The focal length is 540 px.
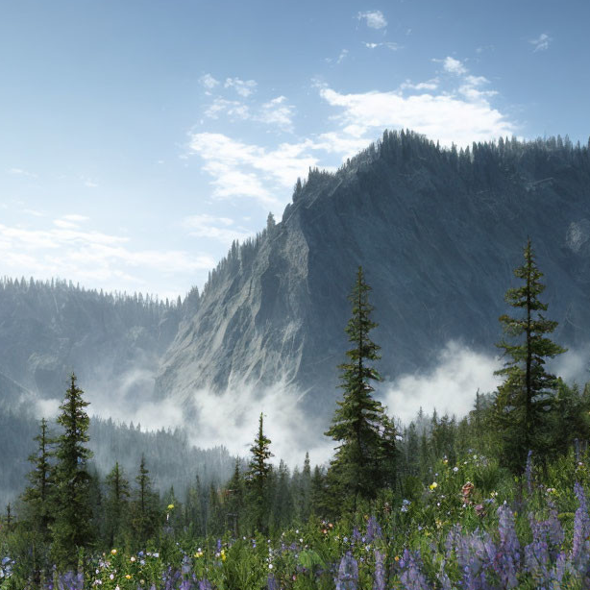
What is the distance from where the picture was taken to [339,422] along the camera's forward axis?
2766 cm

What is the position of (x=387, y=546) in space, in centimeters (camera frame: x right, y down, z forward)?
(83, 224, 487)

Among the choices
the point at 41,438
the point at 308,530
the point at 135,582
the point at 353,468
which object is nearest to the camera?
the point at 135,582

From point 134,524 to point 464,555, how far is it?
59984 millimetres

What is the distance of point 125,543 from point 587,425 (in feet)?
82.1

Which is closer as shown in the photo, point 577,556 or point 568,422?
point 577,556

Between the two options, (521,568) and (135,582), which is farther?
(135,582)

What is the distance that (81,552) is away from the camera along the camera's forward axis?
656 centimetres

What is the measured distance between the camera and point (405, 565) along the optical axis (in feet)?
13.3

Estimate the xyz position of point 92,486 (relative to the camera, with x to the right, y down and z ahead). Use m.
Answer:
(-20.62, 19.60, 55.84)

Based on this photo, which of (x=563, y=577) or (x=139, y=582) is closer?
(x=563, y=577)

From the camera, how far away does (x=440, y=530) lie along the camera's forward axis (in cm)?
571

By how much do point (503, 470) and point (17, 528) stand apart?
39909 millimetres

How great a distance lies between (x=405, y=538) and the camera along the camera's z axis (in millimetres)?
5431

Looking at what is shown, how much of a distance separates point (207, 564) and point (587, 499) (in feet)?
12.7

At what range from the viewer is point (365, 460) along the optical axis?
2658 cm

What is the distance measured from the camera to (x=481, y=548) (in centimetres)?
362

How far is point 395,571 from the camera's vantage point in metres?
4.17

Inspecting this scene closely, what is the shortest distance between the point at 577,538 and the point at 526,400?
1732 cm

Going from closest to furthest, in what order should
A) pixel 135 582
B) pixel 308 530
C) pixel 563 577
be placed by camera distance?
1. pixel 563 577
2. pixel 135 582
3. pixel 308 530

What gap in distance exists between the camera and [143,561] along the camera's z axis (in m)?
6.04

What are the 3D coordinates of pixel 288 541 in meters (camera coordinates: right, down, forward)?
(-0.07, 2.98, 6.61)

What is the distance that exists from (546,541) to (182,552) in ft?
14.4
